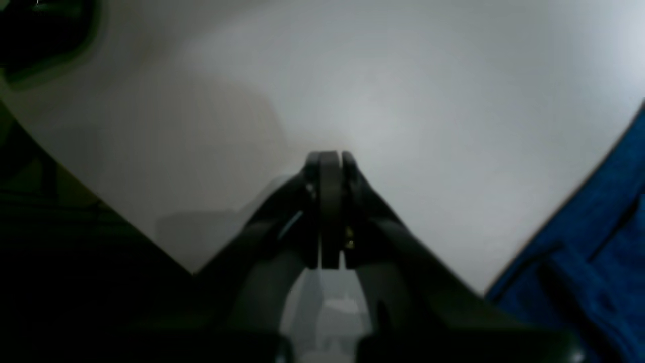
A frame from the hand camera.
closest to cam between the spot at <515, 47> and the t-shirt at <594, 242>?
the t-shirt at <594, 242>
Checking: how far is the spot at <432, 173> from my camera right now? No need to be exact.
15 cm
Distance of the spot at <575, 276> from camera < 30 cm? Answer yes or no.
yes
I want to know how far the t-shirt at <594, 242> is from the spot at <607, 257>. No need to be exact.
1 cm
